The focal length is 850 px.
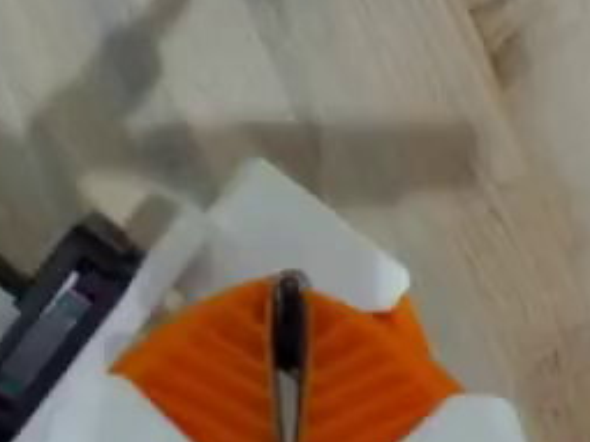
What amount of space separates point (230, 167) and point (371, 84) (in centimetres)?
7.5

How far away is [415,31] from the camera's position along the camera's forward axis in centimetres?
39.0

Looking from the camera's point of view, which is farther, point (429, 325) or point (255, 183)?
point (429, 325)

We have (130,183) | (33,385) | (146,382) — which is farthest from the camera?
(130,183)

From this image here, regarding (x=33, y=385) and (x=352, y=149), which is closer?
(x=33, y=385)

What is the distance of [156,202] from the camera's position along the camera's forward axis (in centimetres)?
38.7

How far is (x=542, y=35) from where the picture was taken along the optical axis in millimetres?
396

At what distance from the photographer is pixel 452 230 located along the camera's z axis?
1.309 ft

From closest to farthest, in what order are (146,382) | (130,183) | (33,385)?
(146,382)
(33,385)
(130,183)

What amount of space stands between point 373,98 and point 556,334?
0.14 metres

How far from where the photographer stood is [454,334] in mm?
403

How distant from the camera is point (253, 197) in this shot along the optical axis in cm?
21.2

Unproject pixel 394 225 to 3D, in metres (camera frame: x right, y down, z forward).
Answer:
(0.046, 0.002, 0.397)

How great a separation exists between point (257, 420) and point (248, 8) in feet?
0.93

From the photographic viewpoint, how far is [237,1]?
38.2cm

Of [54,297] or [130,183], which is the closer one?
[54,297]

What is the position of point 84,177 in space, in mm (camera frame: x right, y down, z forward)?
(-96, -20, 383)

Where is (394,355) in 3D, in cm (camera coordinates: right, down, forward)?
(1.7, 2.4, 14.8)

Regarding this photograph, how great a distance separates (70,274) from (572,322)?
0.932ft

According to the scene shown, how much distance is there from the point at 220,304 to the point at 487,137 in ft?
0.86

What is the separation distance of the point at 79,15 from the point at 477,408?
0.30m

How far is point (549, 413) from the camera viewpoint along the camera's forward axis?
16.16 inches

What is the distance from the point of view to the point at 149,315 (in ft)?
0.65
